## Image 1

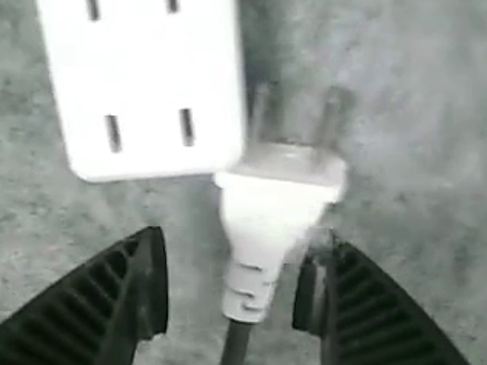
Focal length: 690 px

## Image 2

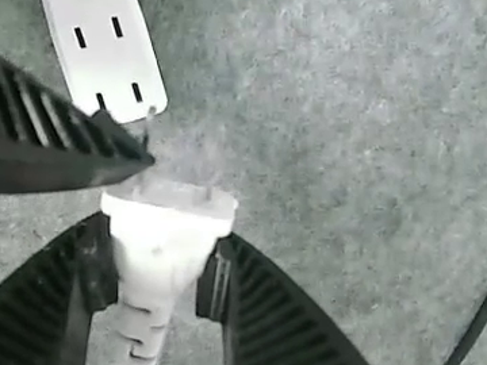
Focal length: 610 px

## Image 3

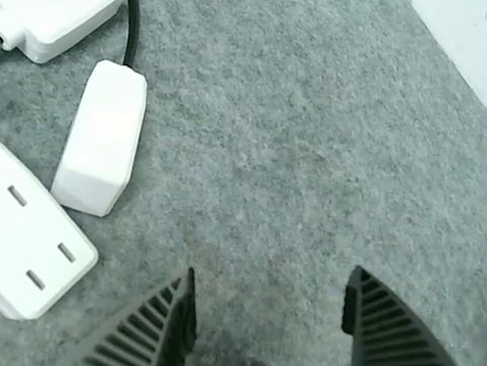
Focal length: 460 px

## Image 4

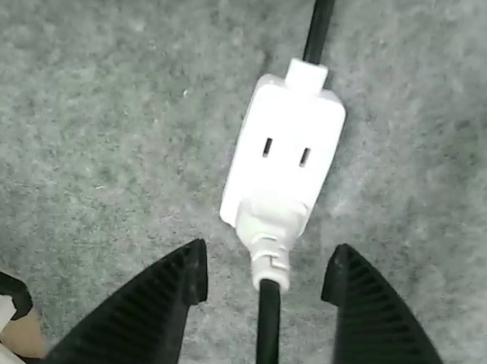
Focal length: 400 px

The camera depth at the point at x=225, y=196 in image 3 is 212 mm.
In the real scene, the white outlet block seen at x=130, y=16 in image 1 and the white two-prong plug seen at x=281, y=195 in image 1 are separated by 46 mm, point to point.
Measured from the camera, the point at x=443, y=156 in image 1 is 138 mm away.
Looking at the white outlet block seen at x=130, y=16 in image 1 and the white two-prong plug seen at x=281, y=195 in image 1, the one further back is the white two-prong plug.
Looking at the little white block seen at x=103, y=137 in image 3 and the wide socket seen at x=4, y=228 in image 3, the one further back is the little white block.
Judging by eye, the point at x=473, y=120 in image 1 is 134 mm from the camera.
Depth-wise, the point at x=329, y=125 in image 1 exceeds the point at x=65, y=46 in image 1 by 29 mm.
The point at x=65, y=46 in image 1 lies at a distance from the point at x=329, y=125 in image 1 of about 54 mm.
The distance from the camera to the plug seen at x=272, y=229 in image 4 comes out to 120 mm.
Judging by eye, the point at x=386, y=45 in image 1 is 127 mm from the camera.
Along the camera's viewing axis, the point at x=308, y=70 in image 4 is 122 mm out.
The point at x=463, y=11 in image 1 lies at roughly 123 mm from the camera.
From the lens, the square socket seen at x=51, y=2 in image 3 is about 170 mm away.
